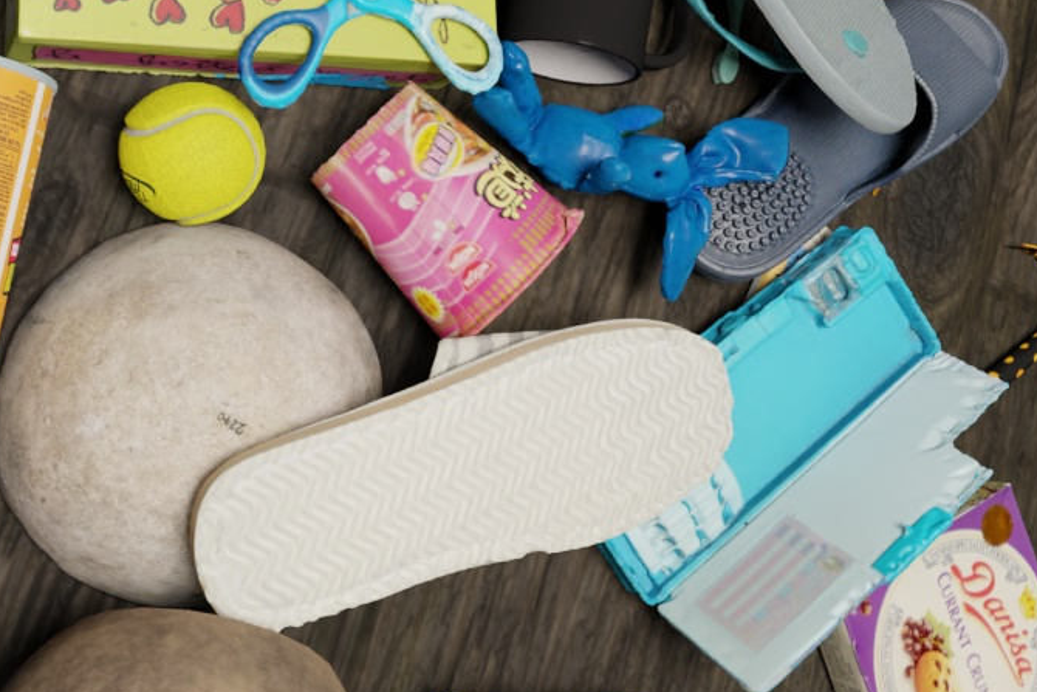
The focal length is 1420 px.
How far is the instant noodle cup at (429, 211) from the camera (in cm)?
70.3
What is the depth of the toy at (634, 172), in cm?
74.7
